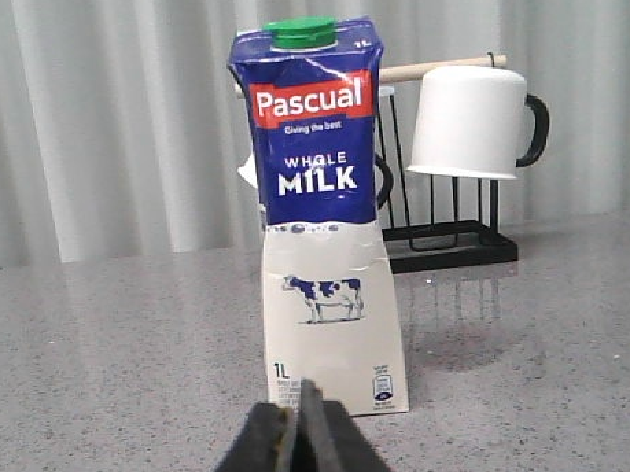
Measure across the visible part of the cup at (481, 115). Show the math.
True size ≈ 8.7 cm
Edges: (475, 177), (487, 68)
Size in pixels = sqrt((487 - 475)^2 + (177 - 68)^2) = 110 px
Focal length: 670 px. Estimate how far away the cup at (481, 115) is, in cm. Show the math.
Depth = focal length * true size / size in pixels = 670 * 8.7 / 110 = 53.0 cm
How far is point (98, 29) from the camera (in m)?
0.728
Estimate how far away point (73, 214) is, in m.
0.779
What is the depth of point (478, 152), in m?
0.557
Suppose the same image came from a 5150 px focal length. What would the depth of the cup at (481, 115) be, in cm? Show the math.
Depth = focal length * true size / size in pixels = 5150 * 8.7 / 110 = 407.3 cm
